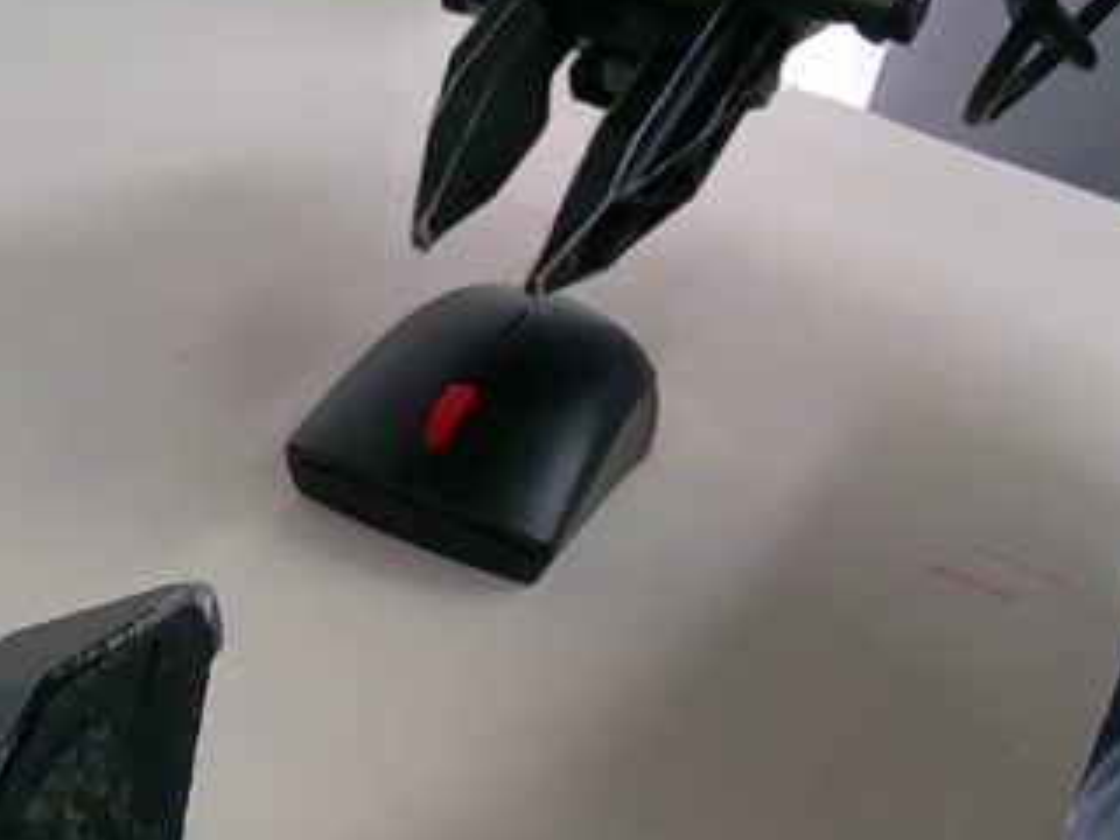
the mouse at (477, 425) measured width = 6 cm
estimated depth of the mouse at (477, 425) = 27 cm
